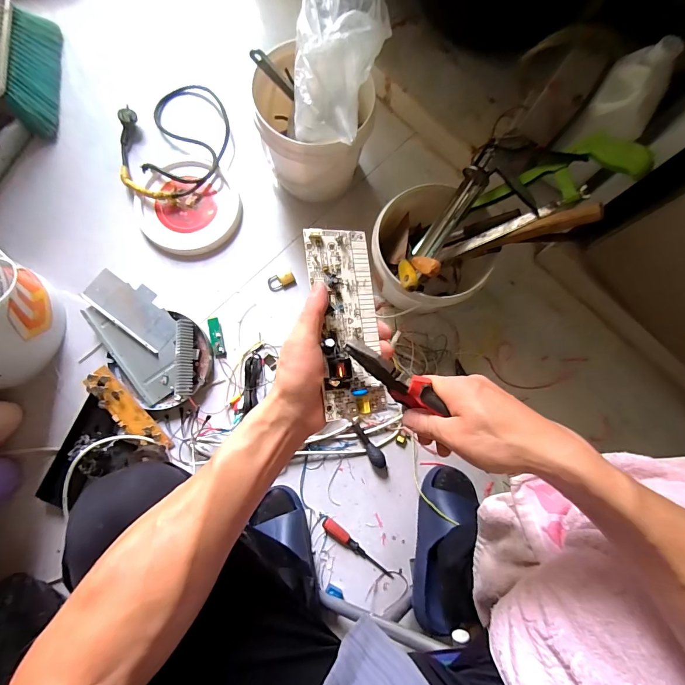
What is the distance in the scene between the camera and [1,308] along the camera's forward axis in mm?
615

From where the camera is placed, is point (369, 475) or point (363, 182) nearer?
point (369, 475)

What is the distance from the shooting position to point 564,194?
57.4cm

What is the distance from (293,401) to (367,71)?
61.0 cm

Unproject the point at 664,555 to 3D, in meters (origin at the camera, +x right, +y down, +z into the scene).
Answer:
(0.213, 0.141, 0.239)

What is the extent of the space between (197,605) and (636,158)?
2.415 ft

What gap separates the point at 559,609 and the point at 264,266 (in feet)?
2.444

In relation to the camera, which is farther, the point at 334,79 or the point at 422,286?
the point at 422,286

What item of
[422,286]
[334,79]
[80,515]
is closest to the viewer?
[80,515]

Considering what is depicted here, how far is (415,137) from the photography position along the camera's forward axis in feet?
2.838

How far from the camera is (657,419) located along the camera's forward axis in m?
0.769

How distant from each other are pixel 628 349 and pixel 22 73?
4.713ft

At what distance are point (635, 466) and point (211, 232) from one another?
2.726ft

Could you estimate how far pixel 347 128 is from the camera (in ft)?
2.034

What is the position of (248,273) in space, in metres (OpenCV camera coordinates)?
(-0.213, -0.156, 0.815)

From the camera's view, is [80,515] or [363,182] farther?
[363,182]

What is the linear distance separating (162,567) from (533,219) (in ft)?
2.175

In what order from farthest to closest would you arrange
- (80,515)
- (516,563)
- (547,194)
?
(547,194), (516,563), (80,515)

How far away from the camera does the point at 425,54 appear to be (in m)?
0.811

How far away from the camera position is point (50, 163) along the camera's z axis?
82.0 centimetres

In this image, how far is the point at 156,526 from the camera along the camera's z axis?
0.281 metres

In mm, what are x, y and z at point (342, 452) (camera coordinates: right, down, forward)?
(-1, 226, 745)

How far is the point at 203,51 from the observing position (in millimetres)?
1188
